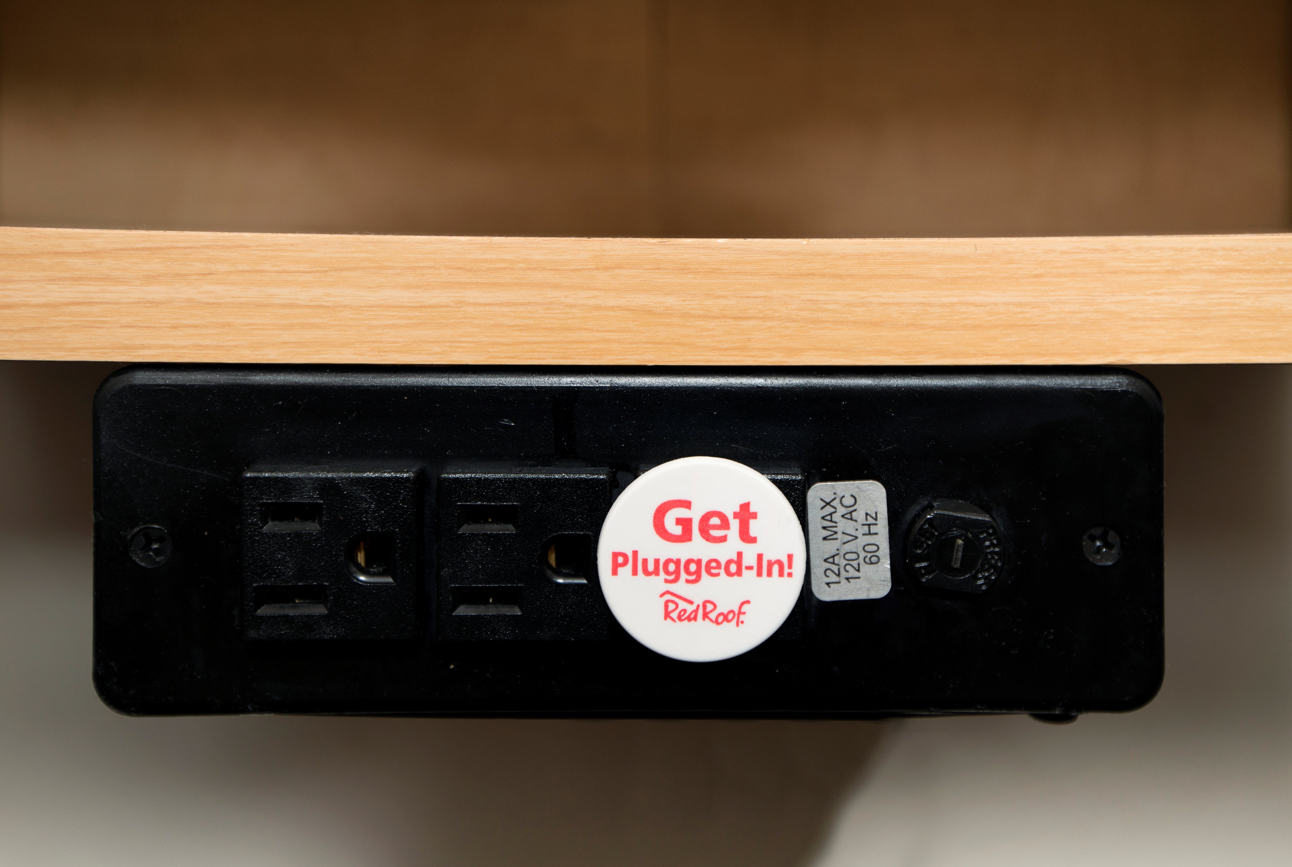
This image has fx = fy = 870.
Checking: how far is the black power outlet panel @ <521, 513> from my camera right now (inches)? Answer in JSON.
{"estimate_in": 5.3}
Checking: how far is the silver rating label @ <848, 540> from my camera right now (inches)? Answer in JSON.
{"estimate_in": 5.3}
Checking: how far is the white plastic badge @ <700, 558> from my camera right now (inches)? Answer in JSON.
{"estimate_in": 5.1}
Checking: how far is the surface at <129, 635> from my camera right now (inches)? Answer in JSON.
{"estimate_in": 5.4}
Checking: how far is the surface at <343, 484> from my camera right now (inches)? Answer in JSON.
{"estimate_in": 5.2}
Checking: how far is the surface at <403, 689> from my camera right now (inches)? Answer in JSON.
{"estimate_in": 5.4}
